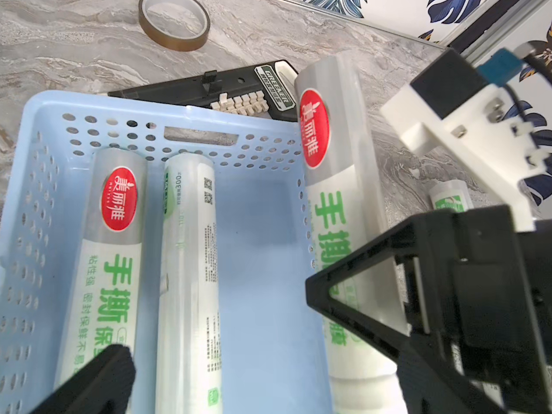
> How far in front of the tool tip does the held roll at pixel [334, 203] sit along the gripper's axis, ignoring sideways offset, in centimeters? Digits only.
9.7
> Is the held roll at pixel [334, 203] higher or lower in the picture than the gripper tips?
higher
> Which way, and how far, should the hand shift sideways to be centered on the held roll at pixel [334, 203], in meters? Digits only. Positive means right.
0.041
